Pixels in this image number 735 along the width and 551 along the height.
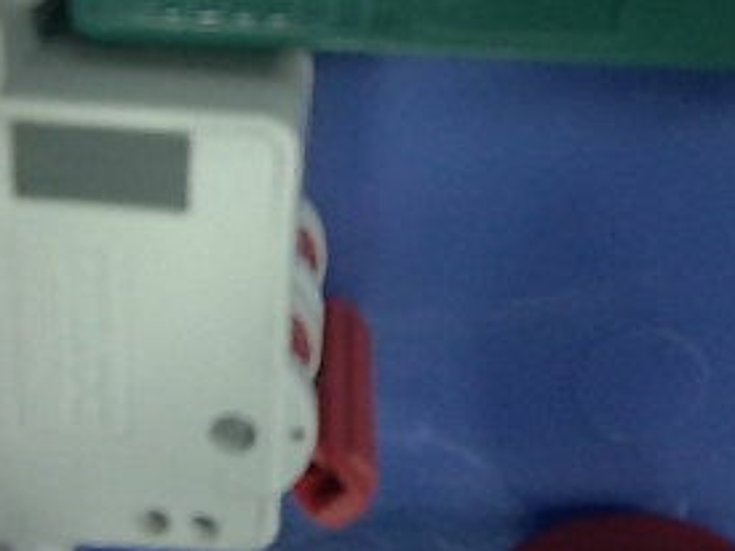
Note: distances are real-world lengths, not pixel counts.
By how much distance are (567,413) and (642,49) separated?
6.5cm

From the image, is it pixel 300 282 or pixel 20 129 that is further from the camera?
pixel 300 282

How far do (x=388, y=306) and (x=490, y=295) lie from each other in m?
0.012

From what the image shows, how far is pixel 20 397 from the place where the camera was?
10.9cm

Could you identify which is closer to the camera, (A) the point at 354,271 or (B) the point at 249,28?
(B) the point at 249,28

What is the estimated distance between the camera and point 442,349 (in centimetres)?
14.9

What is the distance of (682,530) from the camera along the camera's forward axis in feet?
0.512

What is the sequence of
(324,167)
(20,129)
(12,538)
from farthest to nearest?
(324,167) > (12,538) > (20,129)

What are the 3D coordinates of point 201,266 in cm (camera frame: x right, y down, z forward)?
(-1.4, -0.1, 10.2)

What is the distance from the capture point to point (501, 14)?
3.83 inches

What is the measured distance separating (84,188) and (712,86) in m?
0.070

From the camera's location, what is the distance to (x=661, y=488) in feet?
0.524

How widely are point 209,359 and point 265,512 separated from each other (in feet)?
0.056

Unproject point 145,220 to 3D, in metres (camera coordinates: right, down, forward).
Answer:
(-0.018, -0.004, 0.100)

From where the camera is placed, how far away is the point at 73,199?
0.099m

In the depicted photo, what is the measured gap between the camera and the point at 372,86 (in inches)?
5.21

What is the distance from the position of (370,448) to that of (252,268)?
0.094 ft

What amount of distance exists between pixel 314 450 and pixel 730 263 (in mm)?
57

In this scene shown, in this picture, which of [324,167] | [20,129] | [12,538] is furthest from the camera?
[324,167]

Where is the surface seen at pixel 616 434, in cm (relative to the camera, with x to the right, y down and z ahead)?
(3.1, 2.0, 15.6)

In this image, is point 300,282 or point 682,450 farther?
point 682,450

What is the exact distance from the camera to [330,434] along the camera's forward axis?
119 millimetres

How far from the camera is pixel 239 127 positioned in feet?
0.316
